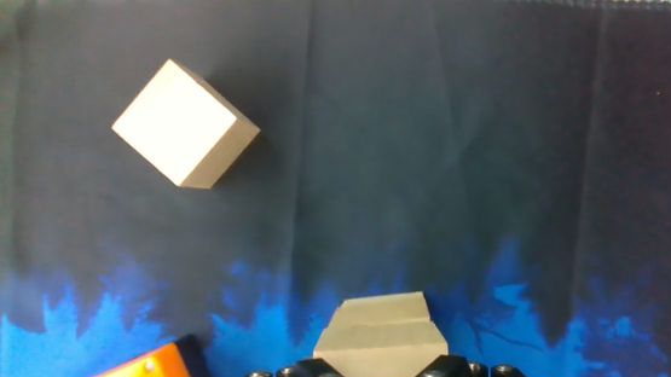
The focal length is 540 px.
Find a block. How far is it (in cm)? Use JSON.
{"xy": [184, 127], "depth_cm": 36.4}
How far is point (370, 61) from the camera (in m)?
0.419
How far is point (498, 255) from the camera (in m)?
0.419
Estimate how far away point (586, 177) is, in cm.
41.7
